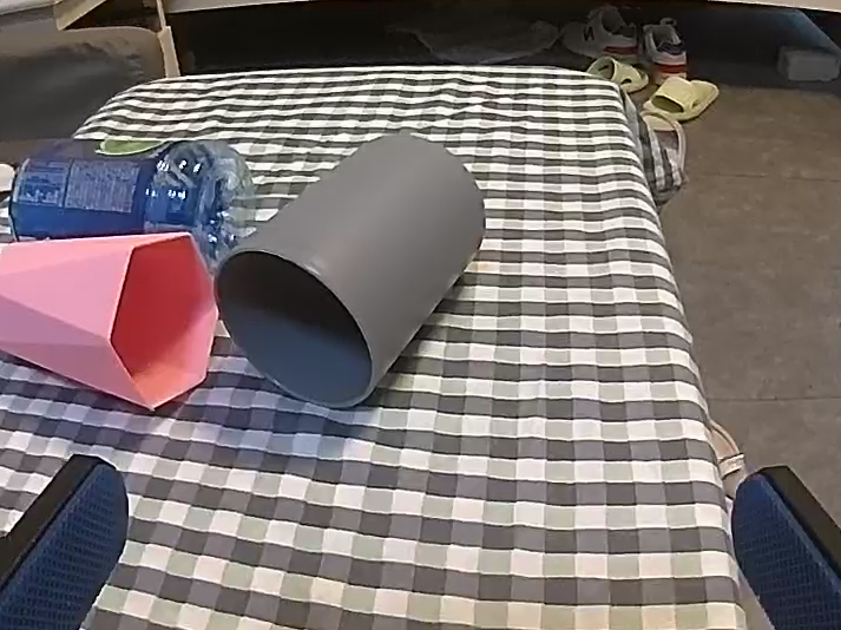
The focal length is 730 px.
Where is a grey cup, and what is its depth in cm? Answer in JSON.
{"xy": [359, 271], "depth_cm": 24.4}
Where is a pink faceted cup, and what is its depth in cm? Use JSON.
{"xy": [105, 313], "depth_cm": 23.8}
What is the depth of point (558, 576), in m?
0.208
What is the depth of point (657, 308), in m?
0.305
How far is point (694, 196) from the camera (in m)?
1.323
